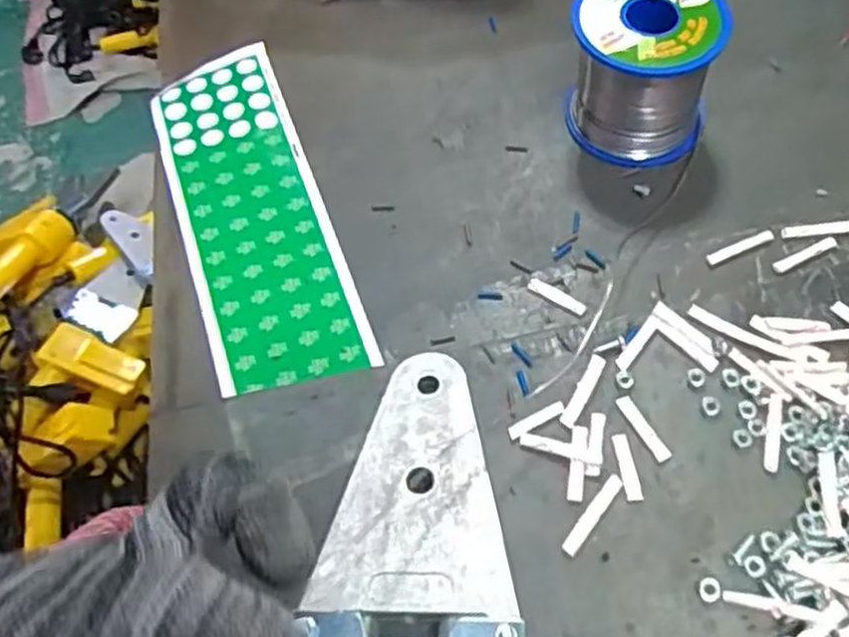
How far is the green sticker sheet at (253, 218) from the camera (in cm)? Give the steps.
Edge pixels: (202, 65), (307, 382)
Real size ≈ 15.0 cm
Size in the image = √((307 − 202)² + (382 − 65)²) = 334 px
Focal length ≈ 770 px
Distance from the camera = focal length × real size / size in the image = 770 × 15.0 / 334 = 34.6 cm
